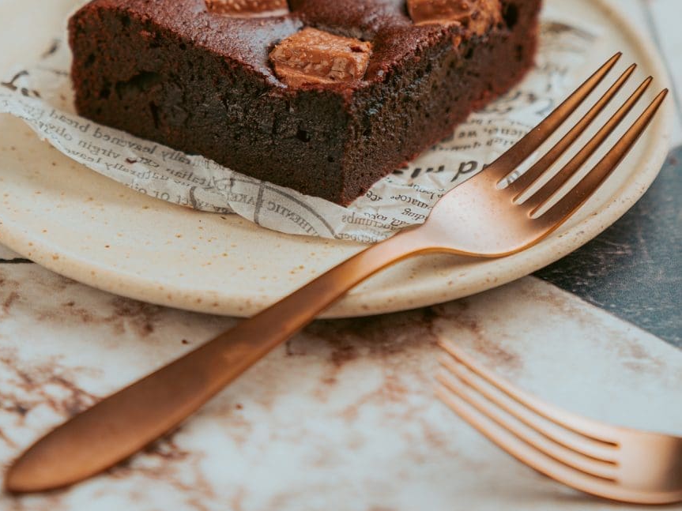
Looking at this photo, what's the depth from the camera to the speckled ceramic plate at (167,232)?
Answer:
43.4 cm
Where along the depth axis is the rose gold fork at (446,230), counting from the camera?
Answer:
42.3 cm
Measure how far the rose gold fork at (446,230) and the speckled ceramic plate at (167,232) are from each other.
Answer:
6.2 cm
